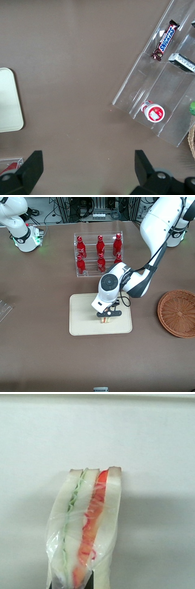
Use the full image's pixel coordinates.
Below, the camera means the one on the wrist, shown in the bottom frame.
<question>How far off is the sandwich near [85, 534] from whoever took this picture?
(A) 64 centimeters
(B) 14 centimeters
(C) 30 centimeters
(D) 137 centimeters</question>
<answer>B</answer>
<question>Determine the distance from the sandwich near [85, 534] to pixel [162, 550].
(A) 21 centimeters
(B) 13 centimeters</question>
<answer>B</answer>
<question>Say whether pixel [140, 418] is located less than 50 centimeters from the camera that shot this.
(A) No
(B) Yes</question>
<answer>B</answer>
